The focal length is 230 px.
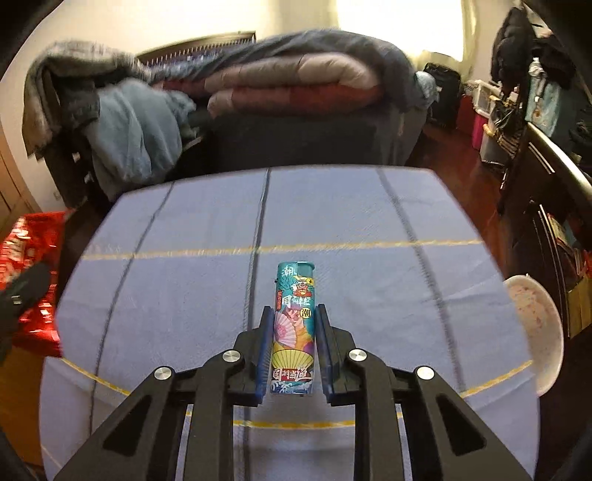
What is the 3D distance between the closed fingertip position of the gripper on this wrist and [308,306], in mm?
13

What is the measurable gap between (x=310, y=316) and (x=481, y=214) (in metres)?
1.396

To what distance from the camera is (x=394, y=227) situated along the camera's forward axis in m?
0.230

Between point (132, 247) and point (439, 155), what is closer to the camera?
point (132, 247)

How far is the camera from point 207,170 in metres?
0.777

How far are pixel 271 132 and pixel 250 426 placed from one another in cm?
65.6

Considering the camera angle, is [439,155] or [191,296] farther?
[439,155]

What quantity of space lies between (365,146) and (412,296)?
42.6 cm

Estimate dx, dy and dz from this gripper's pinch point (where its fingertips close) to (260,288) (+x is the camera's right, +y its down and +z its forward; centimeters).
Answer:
(-2.9, -0.7, 6.5)

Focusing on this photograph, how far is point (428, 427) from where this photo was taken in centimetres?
4.0

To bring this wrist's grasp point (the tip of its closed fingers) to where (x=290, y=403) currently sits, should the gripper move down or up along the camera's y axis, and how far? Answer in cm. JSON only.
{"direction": "down", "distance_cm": 6.6}

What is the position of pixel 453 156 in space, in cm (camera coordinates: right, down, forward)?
(131.2, -80.0, 138.4)

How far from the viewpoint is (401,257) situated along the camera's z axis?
0.203 meters

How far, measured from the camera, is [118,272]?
0.220m

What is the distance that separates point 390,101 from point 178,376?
1.993ft

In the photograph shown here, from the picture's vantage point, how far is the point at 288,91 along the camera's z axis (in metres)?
0.467

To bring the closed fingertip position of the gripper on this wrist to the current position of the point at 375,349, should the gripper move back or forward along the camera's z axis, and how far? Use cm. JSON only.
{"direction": "forward", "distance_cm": 2.2}

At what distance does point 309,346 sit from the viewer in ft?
0.359

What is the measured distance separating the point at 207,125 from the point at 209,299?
0.731m

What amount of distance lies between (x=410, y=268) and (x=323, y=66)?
46.7cm

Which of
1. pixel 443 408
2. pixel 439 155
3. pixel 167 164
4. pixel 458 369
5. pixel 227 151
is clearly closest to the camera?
pixel 443 408

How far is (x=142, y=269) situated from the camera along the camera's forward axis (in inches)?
8.65

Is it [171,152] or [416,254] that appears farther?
[171,152]

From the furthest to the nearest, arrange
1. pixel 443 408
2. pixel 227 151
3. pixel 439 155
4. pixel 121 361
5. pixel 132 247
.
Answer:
1. pixel 439 155
2. pixel 227 151
3. pixel 132 247
4. pixel 121 361
5. pixel 443 408

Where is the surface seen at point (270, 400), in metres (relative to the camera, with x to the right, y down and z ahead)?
(-0.015, 0.102, 0.134)

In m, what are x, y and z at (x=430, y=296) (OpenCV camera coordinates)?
(0.123, 0.038, 0.173)

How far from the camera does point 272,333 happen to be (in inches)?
4.20
